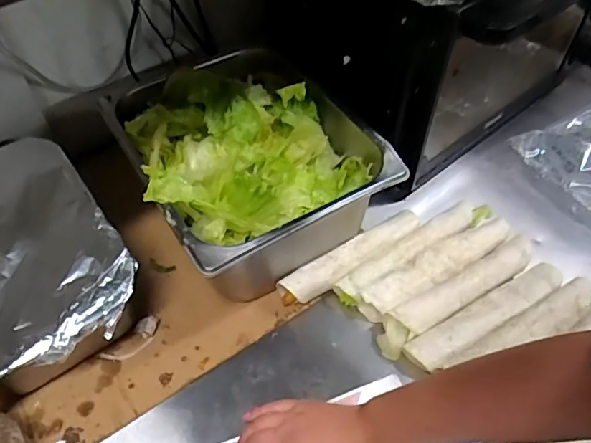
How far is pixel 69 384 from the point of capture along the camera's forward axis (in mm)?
570

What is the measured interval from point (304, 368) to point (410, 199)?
0.29 meters

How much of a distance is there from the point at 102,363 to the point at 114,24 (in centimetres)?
45.8

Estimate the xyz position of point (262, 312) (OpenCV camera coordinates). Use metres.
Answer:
(-0.041, 0.112, 0.629)

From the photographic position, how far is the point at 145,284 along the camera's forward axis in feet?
2.16

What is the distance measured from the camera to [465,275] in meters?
0.62

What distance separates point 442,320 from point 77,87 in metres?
0.58

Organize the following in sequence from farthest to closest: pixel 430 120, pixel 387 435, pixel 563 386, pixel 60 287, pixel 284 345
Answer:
1. pixel 430 120
2. pixel 284 345
3. pixel 60 287
4. pixel 387 435
5. pixel 563 386

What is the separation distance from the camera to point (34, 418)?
1.794ft

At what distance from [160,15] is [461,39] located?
1.404ft

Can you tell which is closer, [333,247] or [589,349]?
[589,349]

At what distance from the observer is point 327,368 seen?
59.2cm

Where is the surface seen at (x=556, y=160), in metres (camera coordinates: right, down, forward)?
(0.385, -0.089, 0.759)

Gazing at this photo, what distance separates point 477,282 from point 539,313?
0.250ft

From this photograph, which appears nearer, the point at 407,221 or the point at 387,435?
the point at 387,435

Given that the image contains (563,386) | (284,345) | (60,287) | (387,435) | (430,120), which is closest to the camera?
(563,386)

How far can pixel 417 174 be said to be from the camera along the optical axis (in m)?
0.73

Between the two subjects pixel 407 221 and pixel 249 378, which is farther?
pixel 407 221

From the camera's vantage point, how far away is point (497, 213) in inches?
28.45

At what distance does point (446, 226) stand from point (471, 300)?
0.11 meters

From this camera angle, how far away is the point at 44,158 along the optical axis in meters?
0.64

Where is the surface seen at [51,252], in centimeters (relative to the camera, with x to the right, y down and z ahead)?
(-27.0, 3.5, 56.3)

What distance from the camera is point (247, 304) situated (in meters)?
0.63
